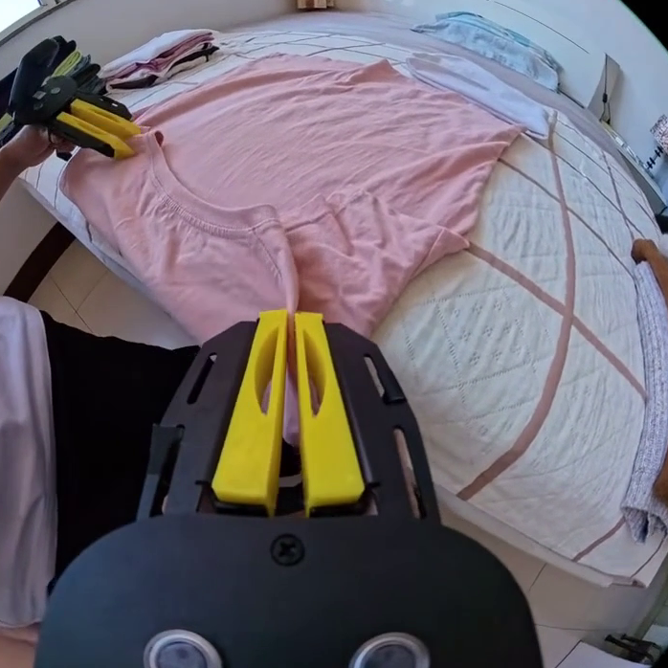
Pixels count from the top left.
> Of the surface at (180,468) and the surface at (322,143), which lies nearer to the camera?
The surface at (180,468).
> Of the surface at (482,517) and the surface at (422,369), which lies nearer to the camera?
The surface at (422,369).
> Of the surface at (265,325) and the surface at (338,219), which lies nearer to the camera?
The surface at (265,325).
> what depth is the surface at (90,161) at
Give it in centimetres.
21.2 centimetres.
> Q: distance between the surface at (322,143) and the surface at (180,468)? Give it in centimetres.
26.4 centimetres.
